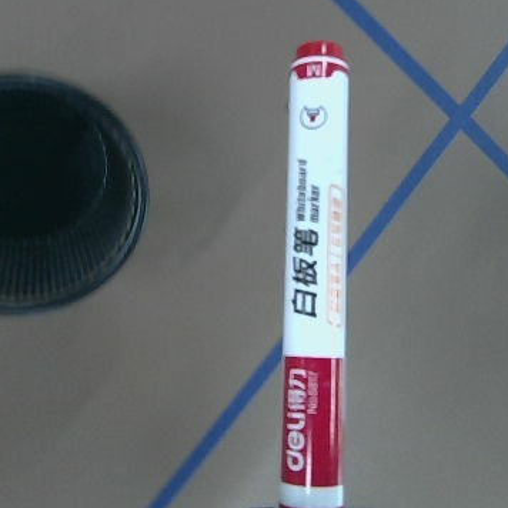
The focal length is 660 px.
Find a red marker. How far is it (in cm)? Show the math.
Location: (311, 495)
Opposite edges: (285, 285), (344, 287)
Apparent size = √((344 - 285)² + (287 - 285)²) = 59 px
Actual size ≈ 1.4 cm
Depth = focal length × actual size / apparent size = 660 × 1.4 / 59 = 15.7 cm
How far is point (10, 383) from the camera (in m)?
0.356
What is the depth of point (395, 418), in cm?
44.1
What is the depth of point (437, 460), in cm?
45.9
